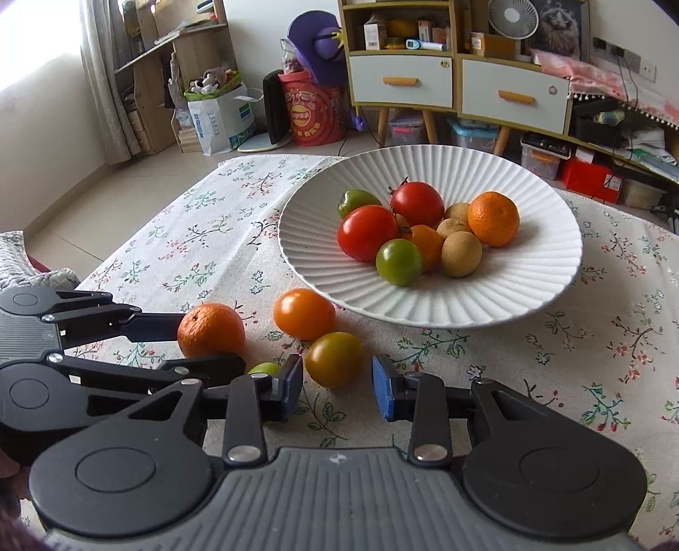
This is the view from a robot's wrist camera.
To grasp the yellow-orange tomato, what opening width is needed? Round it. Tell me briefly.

It's about 3 cm across.

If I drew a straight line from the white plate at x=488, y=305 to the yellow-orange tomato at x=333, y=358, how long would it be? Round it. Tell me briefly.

About 8 cm apart.

